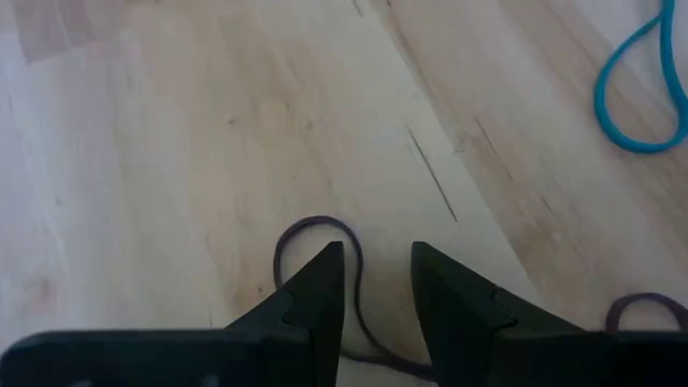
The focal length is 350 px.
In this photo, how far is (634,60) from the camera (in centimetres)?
12.1

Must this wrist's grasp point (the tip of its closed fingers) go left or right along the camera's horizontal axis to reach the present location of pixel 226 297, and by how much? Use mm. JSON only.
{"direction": "left", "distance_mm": 47}

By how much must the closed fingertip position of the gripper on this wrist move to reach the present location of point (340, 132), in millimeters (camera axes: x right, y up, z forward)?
(-12, 41, 9)

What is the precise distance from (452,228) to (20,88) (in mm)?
164

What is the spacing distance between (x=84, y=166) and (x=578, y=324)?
16.5 cm

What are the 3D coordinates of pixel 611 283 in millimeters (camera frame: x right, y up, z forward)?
(75, -25, 98)

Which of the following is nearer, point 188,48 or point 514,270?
point 514,270

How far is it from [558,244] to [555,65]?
0.214 ft

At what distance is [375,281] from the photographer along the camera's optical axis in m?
0.106

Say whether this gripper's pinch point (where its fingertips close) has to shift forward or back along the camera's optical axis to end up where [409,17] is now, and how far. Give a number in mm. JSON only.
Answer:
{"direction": "forward", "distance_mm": 20}

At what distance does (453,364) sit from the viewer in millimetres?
75

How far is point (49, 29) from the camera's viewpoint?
135 millimetres

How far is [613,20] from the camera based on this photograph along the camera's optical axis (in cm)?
12.6

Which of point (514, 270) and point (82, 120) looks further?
point (82, 120)

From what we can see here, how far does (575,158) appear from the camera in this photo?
113mm

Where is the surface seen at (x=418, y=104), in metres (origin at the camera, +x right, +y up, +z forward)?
(0.025, 0.032, 0.120)

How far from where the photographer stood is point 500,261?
0.102m

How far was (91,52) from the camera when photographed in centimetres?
13.2

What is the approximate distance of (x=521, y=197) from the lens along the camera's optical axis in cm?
10.8

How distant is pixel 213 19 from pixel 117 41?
0.038m

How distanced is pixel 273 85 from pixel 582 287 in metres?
0.117

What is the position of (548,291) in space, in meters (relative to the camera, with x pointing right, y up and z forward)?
(0.058, -0.027, 0.099)

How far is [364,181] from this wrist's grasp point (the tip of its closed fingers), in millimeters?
25

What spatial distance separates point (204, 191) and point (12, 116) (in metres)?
0.081
